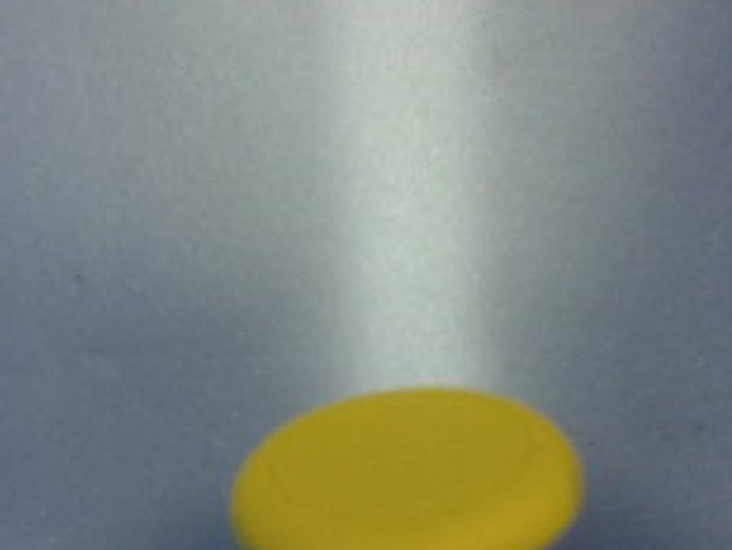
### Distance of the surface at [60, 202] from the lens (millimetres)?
167

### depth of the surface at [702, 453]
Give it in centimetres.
17.3

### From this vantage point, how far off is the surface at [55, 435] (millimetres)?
173

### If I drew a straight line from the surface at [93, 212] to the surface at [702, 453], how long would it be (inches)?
4.0

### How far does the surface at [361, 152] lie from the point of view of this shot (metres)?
0.166

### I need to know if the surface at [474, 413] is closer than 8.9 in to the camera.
yes

